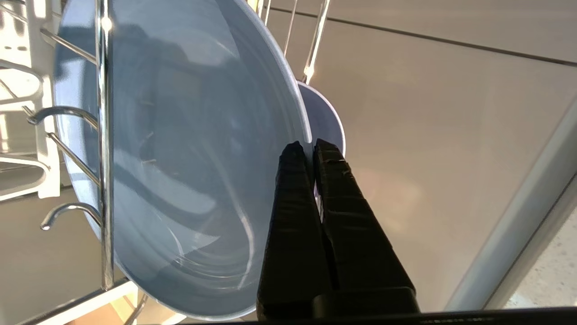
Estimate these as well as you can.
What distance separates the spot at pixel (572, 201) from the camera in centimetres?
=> 22.9 cm
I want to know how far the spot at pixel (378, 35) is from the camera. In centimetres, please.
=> 30.2 cm
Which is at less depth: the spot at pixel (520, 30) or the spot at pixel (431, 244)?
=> the spot at pixel (520, 30)
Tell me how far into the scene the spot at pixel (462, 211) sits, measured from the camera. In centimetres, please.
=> 28.1 cm
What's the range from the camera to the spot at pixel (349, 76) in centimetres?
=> 33.3 cm
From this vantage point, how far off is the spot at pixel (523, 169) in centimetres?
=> 24.5 cm
